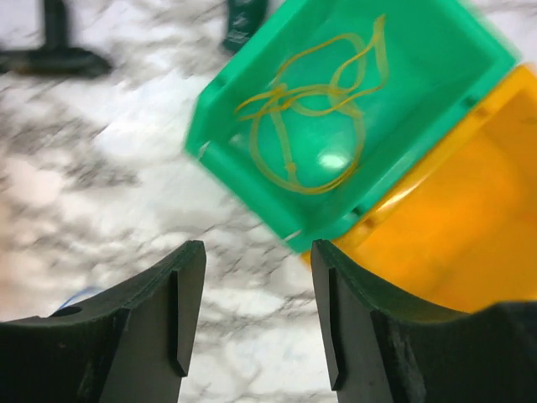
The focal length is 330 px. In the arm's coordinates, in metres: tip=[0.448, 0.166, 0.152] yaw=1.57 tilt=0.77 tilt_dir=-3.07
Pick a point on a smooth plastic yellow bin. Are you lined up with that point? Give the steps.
Smooth plastic yellow bin: at (450, 237)
Going straight down, the gripper lands at: (271, 217)
Offset right in the picture ≈ 0.145 m
Offset up in the picture ≈ -0.024 m
Picture right, in the arm's axes = (cos(yaw), sin(yaw)) = (cos(1.57), sin(1.57)) = (0.001, 1.000)
Picture up, in the arm's axes = (-sin(yaw), cos(yaw)) = (-1.000, 0.001)
Move = offset right × picture right + offset up × picture up = 0.145 × (0.001, 1.000) + (-0.024) × (-1.000, 0.001) = (0.024, 0.145) m
Target = tip + move = (0.448, 0.166) + (0.024, 0.145) = (0.472, 0.311) m
Length of the move = √(0.024² + 0.145²) = 0.147 m
Lined up (within 0.02 m)? 0.147 ≥ 0.02, so no
